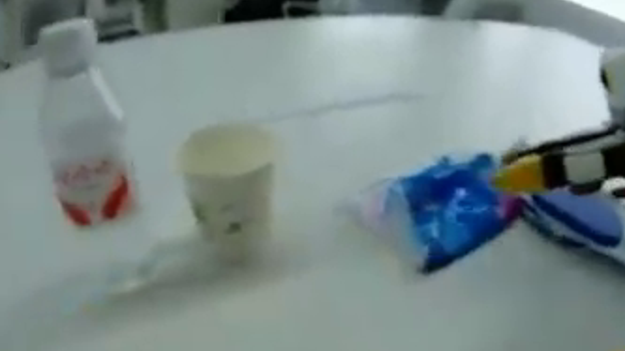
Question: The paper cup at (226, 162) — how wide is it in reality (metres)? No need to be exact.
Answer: 0.05 metres, roughly.

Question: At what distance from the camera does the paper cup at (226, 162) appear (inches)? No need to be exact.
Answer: I'd estimate 10 inches.

